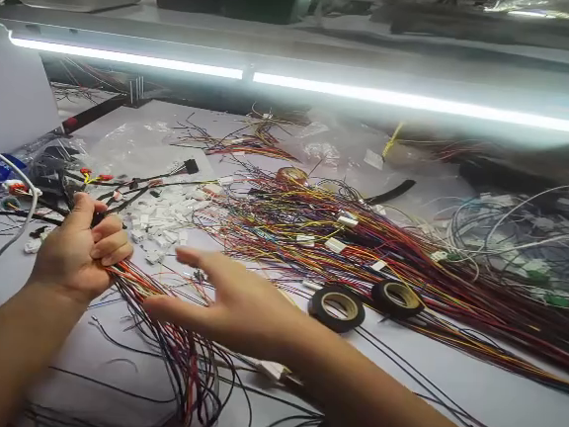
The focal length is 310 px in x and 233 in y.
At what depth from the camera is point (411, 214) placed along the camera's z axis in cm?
61.1

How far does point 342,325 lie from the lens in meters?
0.421

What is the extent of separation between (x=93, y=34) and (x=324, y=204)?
1.454 ft

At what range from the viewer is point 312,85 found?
11.58 inches

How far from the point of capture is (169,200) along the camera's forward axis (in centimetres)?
51.3

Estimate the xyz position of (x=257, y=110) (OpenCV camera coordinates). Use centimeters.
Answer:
(-7.7, -39.2, 86.3)

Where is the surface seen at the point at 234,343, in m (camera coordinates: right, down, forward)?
(-0.036, 0.117, 0.225)

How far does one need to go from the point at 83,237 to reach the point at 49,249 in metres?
0.030

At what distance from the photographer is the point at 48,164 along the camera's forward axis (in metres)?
0.409

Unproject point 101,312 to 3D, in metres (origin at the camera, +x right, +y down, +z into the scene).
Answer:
(-0.215, 0.157, 0.346)

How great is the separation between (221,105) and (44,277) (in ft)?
2.624

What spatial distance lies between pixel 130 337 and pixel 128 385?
0.056 meters

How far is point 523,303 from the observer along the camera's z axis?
0.523 m

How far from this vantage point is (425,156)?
2.563 ft

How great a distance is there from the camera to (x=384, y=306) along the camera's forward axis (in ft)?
1.511

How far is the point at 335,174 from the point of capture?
0.640 meters
